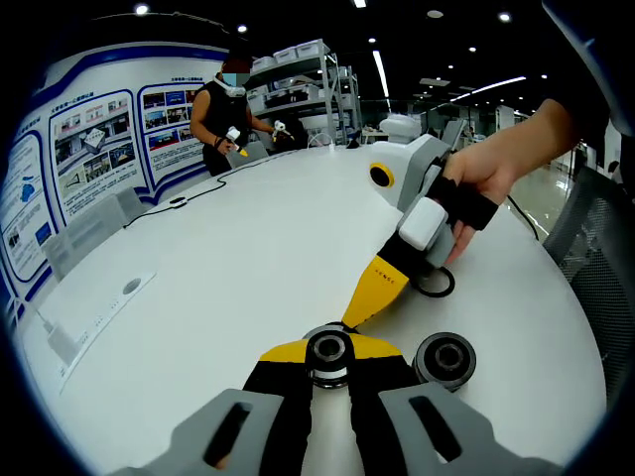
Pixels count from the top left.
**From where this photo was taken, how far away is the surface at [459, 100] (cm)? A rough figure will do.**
I'd estimate 446 centimeters.

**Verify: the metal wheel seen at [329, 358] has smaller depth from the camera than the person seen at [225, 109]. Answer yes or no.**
yes

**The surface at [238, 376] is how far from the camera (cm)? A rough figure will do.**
Roughly 12 centimeters from the viewpoint.

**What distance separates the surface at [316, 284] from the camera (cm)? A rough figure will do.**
It's about 20 centimeters away.

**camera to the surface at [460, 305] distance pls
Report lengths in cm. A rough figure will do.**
Close to 15 centimeters.

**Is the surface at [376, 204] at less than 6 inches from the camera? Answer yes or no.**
no

